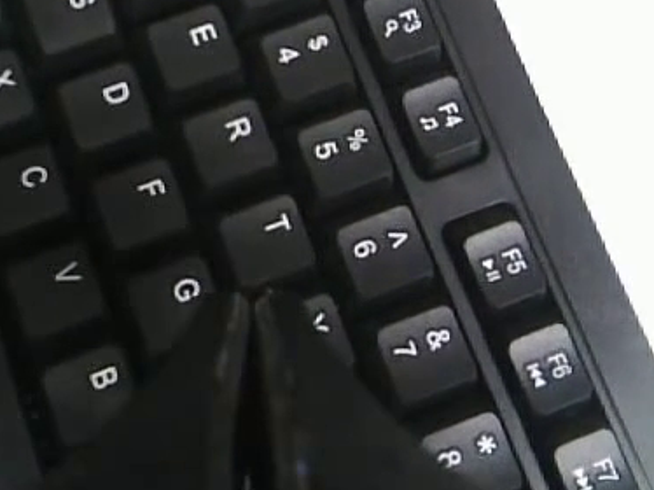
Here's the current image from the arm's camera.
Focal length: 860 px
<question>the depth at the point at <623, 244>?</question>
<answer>7in</answer>
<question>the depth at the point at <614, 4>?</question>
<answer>7in</answer>
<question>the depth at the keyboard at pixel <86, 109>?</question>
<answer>6in</answer>
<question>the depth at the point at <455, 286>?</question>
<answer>6in</answer>
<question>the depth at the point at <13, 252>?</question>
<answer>6in</answer>
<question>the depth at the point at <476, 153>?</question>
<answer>6in</answer>
